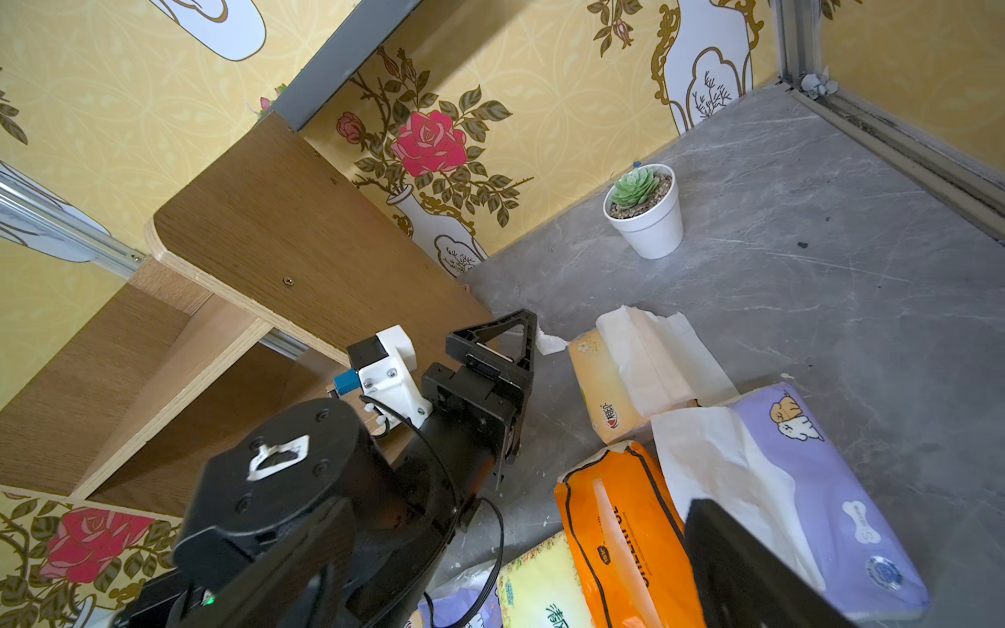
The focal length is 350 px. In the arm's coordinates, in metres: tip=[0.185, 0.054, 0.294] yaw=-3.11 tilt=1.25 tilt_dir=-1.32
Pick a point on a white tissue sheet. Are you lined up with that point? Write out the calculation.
White tissue sheet: pixel (668, 369)
Where the gripper would land if lowered straight down: (721, 602)
Offset right in the picture ≈ 0.019 m, after correcting for the viewing angle (in raw pixels, the point is left of the landing spot)
Offset up in the picture ≈ 0.168 m
Picture right, in the arm's axes = (cos(yaw), sin(yaw)) = (cos(-3.11), sin(-3.11)) = (-1.000, -0.032)
Picture up, in the arm's axes = (-sin(yaw), cos(yaw)) = (0.032, -1.000)
Move = offset right * picture right + offset up * picture up = 0.019 * (-1.000, -0.032) + 0.168 * (0.032, -1.000) = (-0.014, -0.169) m
Target = tip + move = (0.185, 0.054) + (-0.014, -0.169) = (0.171, -0.115) m
Distance to move = sqrt((-0.014)^2 + (-0.169)^2) = 0.170 m
Lined up (within 0.02 m)? 0.170 >= 0.02, so no
